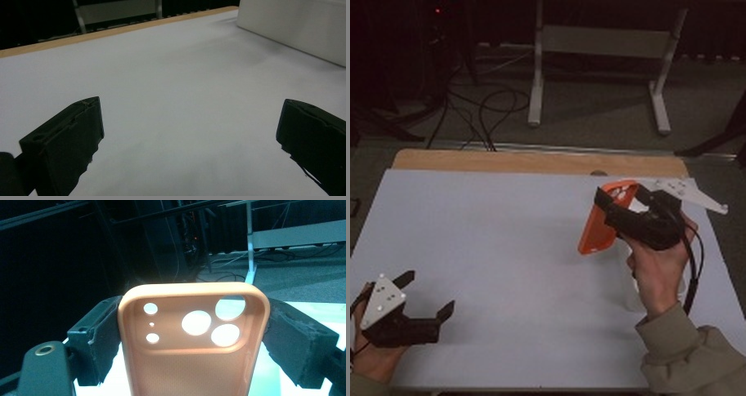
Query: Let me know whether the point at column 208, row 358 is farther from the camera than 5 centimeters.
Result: Yes
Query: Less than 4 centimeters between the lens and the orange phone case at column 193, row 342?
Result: No
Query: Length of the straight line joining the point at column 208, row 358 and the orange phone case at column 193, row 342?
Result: 1.3 centimeters
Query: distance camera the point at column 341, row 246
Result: 164.6 centimeters
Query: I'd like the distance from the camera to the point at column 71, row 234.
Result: 120.3 centimeters
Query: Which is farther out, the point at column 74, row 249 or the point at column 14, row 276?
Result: The point at column 74, row 249
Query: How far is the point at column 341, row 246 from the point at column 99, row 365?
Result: 230.4 centimeters
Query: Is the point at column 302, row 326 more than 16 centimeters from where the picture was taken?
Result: No
